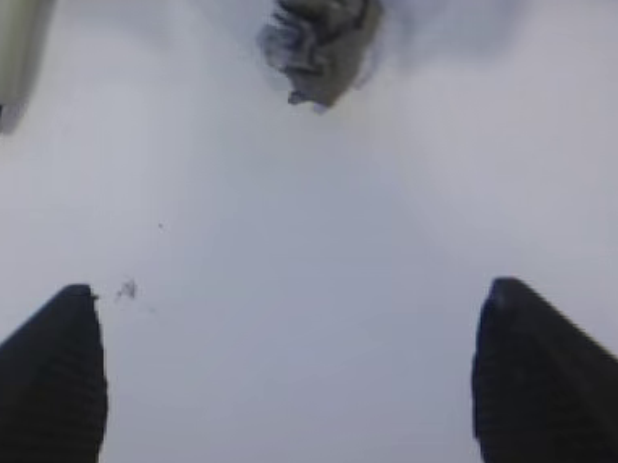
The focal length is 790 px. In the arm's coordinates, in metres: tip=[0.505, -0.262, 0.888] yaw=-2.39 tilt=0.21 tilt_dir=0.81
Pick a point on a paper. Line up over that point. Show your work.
Paper: pixel (324, 26)
Spot straight below the gripper: (349, 94)
Error right in the picture ≈ -0.004 m
Error up in the picture ≈ 0.024 m
Picture right, in the arm's axes = (cos(yaw), sin(yaw)) = (cos(-2.39), sin(-2.39)) = (-0.731, -0.683)
Picture up, in the arm's axes = (-sin(yaw), cos(yaw)) = (0.683, -0.731)
Move = error right * picture right + error up * picture up = -0.004 * (-0.731, -0.683) + 0.024 * (0.683, -0.731) = (0.019, -0.015) m
New position = tip + move = (0.505, -0.262) + (0.019, -0.015) = (0.524, -0.277) m
Length of the move = sqrt(0.019^2 + (-0.015)^2) = 0.024 m
Lined up before moving (within 0.02 m)? 0.024 >= 0.02, so no
